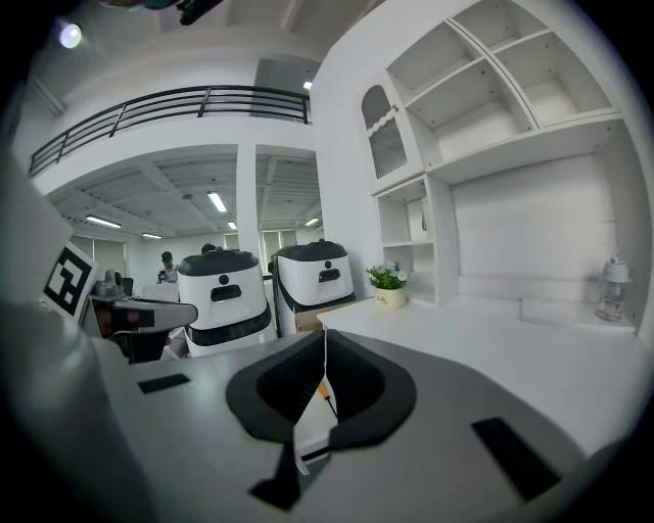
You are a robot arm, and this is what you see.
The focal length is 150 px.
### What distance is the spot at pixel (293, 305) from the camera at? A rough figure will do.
About 98 cm.

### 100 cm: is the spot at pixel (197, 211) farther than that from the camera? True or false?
True.

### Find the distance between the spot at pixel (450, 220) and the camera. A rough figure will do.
About 53 cm.

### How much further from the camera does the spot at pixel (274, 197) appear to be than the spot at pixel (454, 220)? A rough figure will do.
About 327 cm.

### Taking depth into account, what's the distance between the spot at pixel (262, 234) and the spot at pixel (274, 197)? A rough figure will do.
About 104 cm.

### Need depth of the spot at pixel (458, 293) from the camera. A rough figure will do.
About 57 cm.

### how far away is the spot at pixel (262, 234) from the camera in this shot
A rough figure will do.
About 396 cm.

